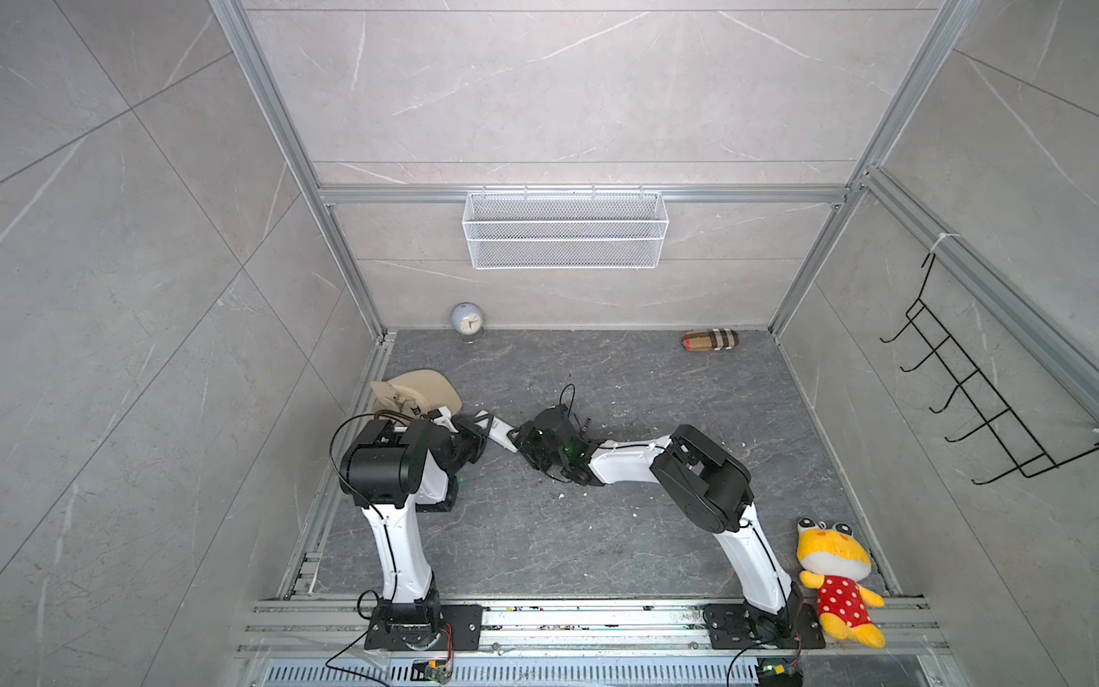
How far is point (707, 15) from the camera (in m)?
0.705
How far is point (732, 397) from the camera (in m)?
1.088
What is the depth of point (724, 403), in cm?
106.9
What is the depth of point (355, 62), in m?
0.753
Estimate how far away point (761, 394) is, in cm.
109.2
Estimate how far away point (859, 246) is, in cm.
94.8
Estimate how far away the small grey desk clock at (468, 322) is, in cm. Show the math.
Edge pixels: (461, 301), (474, 342)
Actual size: about 12.3 cm
Apparent size = sqrt((474 - 461)^2 + (342 - 301)^2) = 43 px
Focal length: about 420 px
Depth = focal length * actual size / apparent size = 420 * 12.3 / 43 = 120.1 cm
